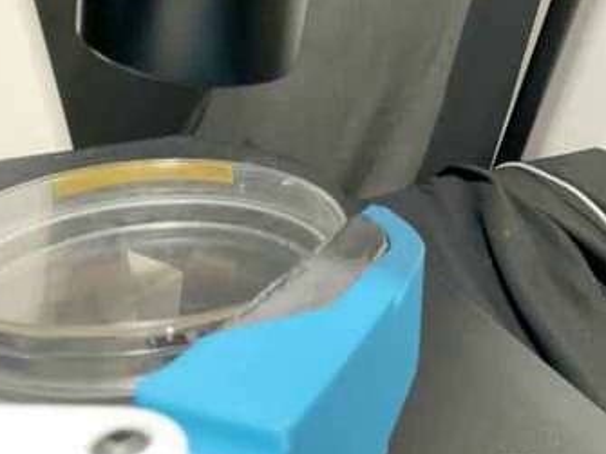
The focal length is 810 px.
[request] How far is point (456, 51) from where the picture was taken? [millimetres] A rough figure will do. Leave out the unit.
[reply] 896
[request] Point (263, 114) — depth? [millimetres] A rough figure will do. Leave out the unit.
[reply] 803
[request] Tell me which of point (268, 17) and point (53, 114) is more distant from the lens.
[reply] point (53, 114)
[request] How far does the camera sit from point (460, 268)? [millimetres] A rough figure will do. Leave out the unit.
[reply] 586
